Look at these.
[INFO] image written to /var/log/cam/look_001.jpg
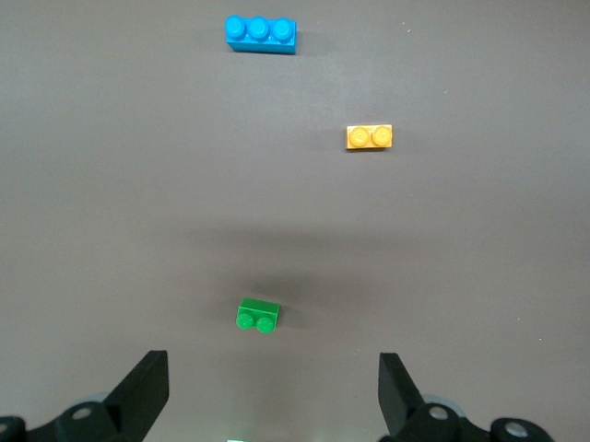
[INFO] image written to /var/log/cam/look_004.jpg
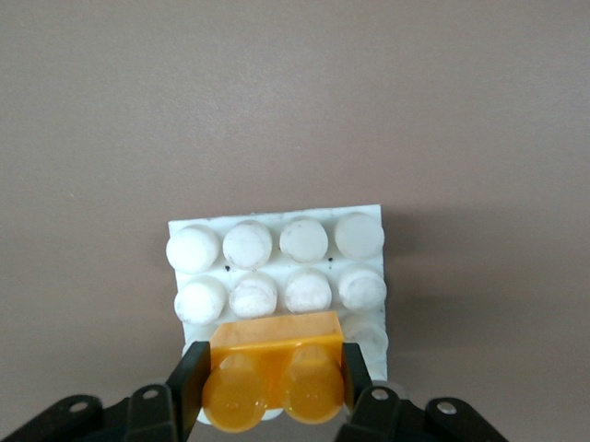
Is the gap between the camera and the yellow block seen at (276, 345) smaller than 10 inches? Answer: yes
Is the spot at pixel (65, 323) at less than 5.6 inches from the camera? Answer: no
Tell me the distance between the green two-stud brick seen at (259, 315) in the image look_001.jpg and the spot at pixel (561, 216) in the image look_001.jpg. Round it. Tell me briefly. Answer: Around 19 inches.
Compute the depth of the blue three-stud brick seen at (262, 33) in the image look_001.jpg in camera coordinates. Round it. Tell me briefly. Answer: 18 inches or so.
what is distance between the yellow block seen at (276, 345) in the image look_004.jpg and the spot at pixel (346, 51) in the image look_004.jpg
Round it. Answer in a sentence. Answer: They're about 6 inches apart.
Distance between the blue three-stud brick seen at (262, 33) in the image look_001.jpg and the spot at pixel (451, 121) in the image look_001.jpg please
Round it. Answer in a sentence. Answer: The distance is about 12 inches.
